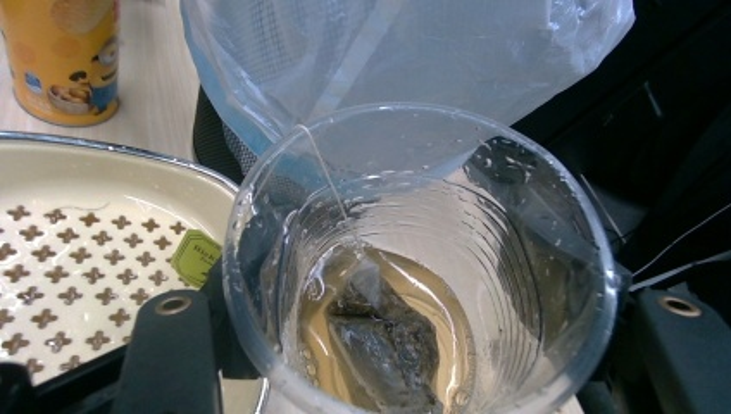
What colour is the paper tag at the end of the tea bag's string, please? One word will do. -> Green
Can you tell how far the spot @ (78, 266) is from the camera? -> 16.2 centimetres
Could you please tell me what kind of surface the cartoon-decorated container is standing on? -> A pale, wood-look tabletop
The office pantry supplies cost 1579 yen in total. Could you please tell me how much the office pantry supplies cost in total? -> 1579 yen
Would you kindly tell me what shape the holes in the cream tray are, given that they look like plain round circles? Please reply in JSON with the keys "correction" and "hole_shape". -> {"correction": "The holes are not plain round circles.", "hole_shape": "cross-like, similar to four-petal flowers"}
